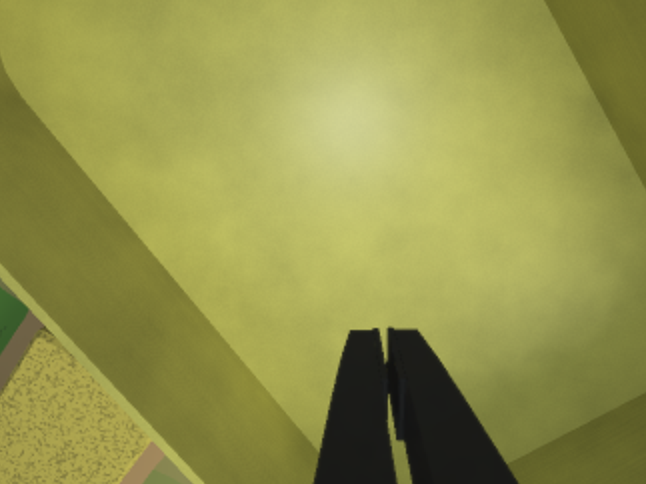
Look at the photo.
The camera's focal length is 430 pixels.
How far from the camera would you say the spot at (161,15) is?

16.6 cm.

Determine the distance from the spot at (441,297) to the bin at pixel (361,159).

7.2 cm.

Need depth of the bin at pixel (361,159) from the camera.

17.9 cm.

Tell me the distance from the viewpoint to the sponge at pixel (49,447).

20.1 cm.

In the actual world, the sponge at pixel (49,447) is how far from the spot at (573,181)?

25.5 cm.

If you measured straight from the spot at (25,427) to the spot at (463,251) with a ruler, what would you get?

20.7 cm.

